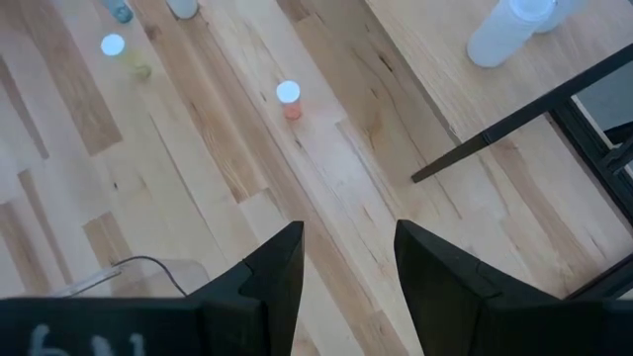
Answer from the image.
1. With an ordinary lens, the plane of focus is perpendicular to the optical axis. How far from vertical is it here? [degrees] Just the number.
80
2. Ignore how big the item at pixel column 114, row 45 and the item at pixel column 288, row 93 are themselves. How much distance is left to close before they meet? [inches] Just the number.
7.1
